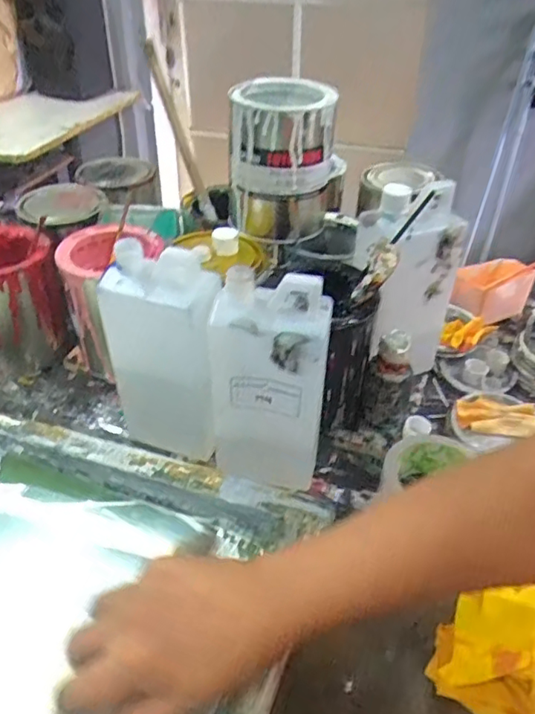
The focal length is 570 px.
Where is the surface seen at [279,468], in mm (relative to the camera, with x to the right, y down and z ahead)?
(11, 106, 543)

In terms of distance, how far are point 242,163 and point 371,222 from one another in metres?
0.143

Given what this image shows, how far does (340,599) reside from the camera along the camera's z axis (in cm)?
34.3

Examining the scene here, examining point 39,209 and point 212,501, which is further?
point 39,209

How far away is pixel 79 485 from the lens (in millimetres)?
535

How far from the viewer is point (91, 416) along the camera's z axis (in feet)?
2.066

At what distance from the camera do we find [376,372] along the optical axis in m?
0.566

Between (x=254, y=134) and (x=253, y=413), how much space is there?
264mm

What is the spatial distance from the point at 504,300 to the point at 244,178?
0.417 metres

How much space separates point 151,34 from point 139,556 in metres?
1.930

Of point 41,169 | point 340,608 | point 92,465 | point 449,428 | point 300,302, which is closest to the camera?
point 340,608

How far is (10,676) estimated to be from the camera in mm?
425

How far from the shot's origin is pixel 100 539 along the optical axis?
50.1 centimetres

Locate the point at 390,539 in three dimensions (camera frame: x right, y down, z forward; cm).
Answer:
(7.5, 11.1, 34.7)

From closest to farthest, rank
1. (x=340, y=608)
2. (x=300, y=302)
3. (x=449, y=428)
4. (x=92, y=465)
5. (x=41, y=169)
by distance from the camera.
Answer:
1. (x=340, y=608)
2. (x=300, y=302)
3. (x=92, y=465)
4. (x=449, y=428)
5. (x=41, y=169)

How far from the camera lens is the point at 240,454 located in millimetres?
540

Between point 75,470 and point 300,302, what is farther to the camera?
point 75,470

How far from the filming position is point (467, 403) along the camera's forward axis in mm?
633

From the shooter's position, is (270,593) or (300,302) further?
(300,302)

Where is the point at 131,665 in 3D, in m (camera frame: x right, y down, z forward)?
(-0.076, 0.172, 0.319)

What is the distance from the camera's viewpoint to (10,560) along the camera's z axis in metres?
0.494

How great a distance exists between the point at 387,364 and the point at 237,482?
0.188 m

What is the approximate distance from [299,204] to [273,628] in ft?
1.342
